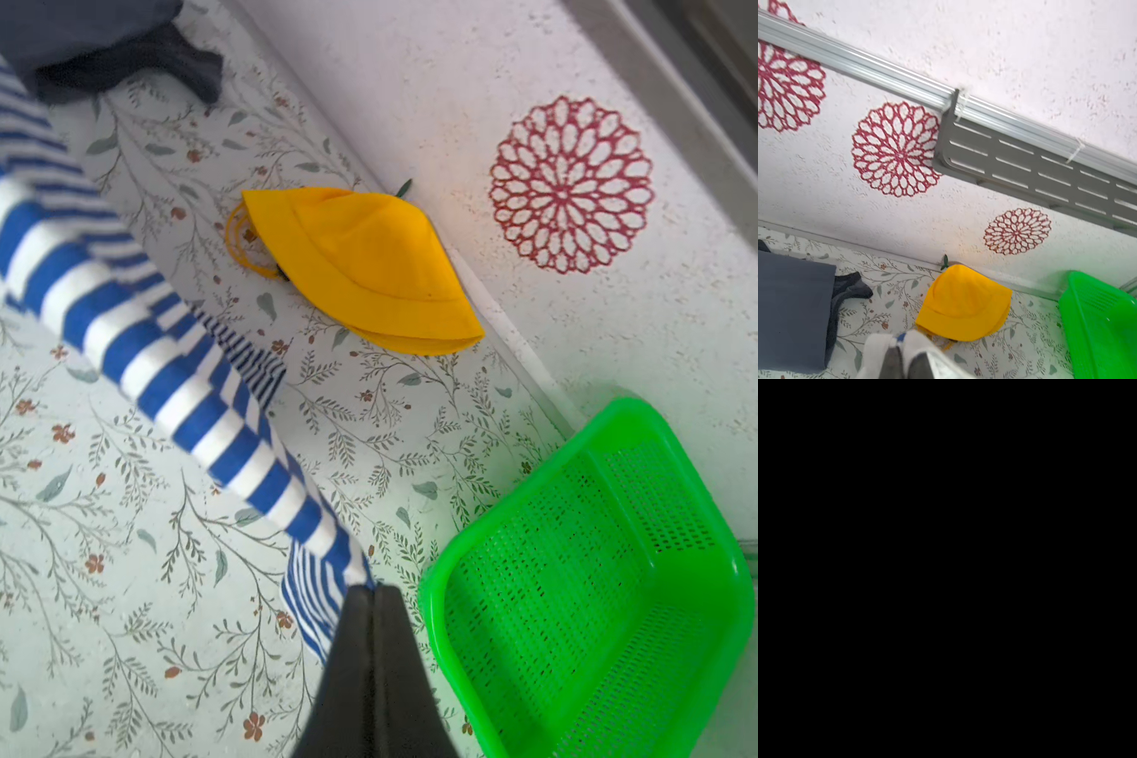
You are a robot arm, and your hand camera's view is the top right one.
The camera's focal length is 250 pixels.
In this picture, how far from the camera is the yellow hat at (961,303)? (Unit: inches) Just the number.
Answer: 24.4
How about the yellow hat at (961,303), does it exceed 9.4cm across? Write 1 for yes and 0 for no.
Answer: 1
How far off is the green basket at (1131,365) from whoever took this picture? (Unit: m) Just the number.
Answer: 0.689
